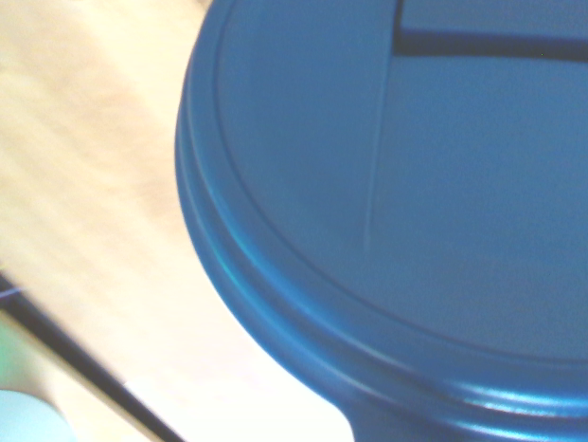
The distance of the surface at (126, 136) from the surface at (72, 10) is about 7.5 centimeters.
As the crow flies, the surface at (95, 51) to the surface at (28, 263) is 15.3 centimeters.
Along the camera's viewing axis, the surface at (72, 10) is 31.9 centimeters out.
The surface at (95, 51) lies at roughly 33.0 centimeters from the camera.
